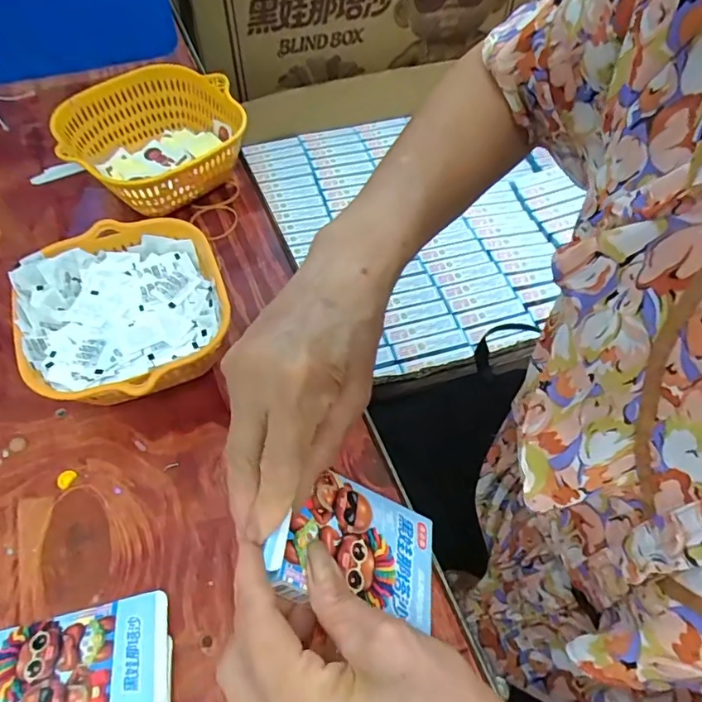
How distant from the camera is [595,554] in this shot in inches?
10.31

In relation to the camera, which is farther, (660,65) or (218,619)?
(218,619)

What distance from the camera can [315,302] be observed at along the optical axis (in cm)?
24.7

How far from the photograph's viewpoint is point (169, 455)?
36.1 centimetres

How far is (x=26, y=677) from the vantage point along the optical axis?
0.281 meters

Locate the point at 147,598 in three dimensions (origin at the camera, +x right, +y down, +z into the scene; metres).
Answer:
(-0.124, 0.151, 0.312)

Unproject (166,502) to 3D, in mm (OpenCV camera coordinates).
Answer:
(-123, 101, 344)

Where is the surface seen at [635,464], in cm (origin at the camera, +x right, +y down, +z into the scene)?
(12.3, 4.9, 22.3)

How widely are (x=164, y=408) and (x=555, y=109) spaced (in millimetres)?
330

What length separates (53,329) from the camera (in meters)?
0.359

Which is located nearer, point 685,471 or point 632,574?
point 685,471

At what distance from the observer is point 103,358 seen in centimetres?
35.2

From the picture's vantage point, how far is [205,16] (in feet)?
2.533

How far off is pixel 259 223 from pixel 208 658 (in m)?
0.350

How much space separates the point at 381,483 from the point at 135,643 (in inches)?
6.90

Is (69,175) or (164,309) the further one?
(69,175)

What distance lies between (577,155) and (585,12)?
0.261 ft

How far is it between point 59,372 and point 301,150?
56.3cm

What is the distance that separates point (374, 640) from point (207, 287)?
275 mm

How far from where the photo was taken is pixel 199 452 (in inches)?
14.35

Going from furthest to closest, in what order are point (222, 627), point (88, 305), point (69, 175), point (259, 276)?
point (69, 175) → point (259, 276) → point (88, 305) → point (222, 627)

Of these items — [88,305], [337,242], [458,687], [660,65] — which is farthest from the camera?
[88,305]

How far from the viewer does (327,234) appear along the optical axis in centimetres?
28.1
